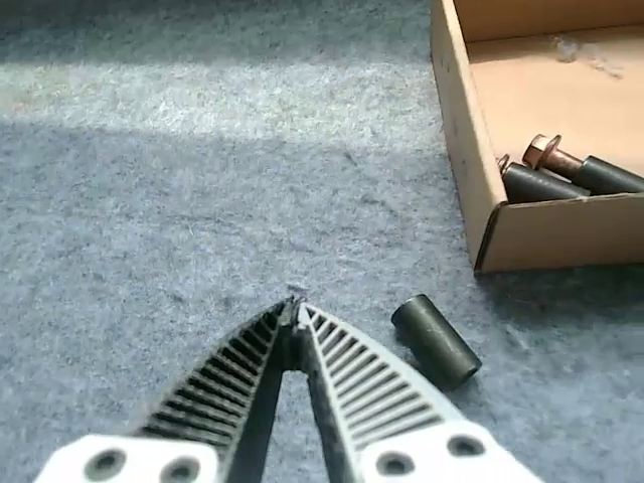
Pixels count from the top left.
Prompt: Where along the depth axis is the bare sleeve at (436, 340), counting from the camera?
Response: 168 millimetres.

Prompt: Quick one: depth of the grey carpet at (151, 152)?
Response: 265 millimetres.

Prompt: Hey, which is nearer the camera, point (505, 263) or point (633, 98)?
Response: Point (505, 263).

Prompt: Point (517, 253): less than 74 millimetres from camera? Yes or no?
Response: No.

